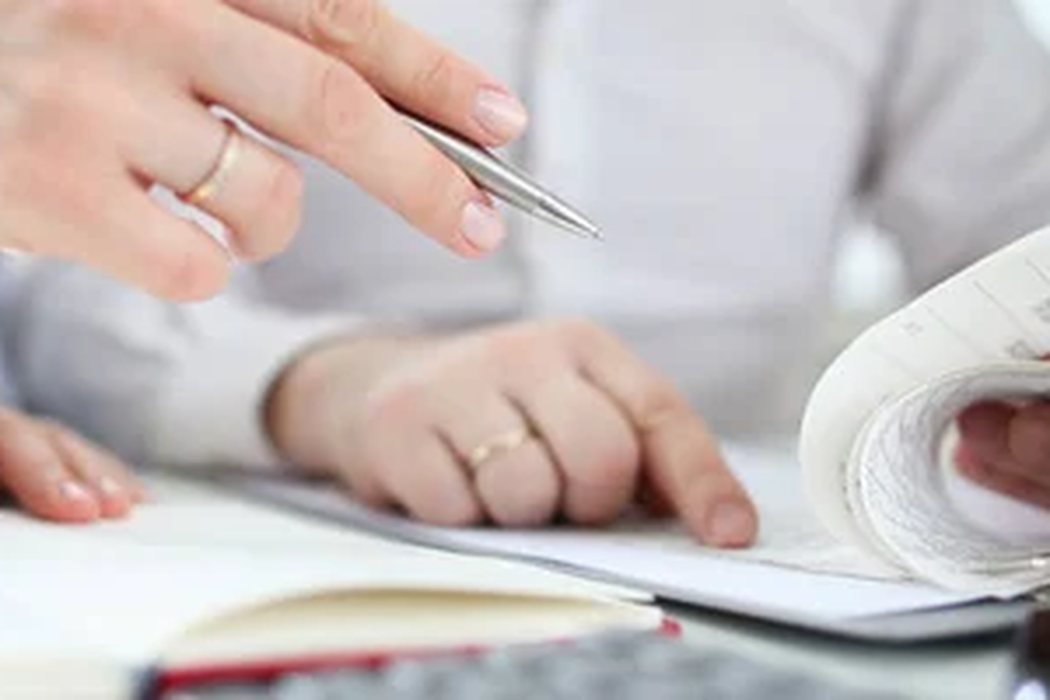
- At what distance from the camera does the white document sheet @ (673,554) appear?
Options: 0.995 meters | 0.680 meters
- 0.680 meters
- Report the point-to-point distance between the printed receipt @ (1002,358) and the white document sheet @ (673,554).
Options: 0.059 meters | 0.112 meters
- 0.112 meters
